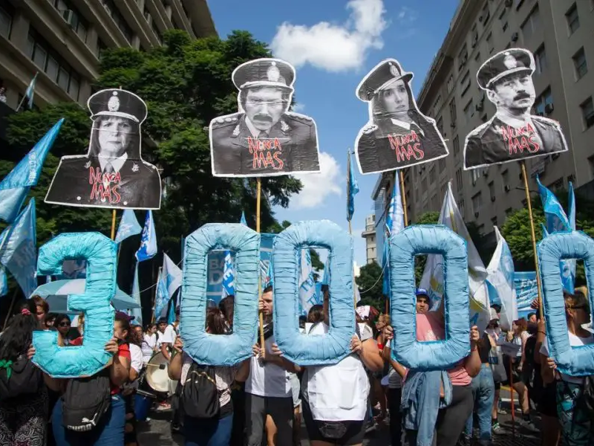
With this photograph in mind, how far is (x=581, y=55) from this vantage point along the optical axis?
68.5ft

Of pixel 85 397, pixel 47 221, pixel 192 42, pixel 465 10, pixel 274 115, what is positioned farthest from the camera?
pixel 465 10

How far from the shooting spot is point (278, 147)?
545cm

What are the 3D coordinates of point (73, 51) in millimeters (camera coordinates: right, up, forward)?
(-9735, 7453, 20638)

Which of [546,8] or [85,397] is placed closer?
[85,397]

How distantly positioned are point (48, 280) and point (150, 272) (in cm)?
1408

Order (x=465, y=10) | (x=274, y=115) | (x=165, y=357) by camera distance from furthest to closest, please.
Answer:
1. (x=465, y=10)
2. (x=165, y=357)
3. (x=274, y=115)

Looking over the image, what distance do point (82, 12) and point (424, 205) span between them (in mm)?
39425

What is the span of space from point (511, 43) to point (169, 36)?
19494mm

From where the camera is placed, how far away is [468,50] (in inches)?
1379

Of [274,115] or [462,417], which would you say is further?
[274,115]

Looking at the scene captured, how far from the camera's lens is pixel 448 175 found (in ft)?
136

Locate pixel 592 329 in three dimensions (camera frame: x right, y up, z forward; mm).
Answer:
(2709, -975, 4184)

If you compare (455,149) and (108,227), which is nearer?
(108,227)

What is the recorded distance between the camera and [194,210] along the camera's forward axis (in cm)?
1971

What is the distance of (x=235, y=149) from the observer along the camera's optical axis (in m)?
5.49

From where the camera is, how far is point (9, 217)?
5.45 m

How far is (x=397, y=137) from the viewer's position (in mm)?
6004

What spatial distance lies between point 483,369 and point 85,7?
73.7 feet

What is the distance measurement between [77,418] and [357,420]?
7.01ft

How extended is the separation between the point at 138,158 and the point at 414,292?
431 centimetres

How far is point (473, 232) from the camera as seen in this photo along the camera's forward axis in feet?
95.7

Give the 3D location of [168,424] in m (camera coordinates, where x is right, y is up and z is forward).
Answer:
(-2.20, -3.47, 8.11)
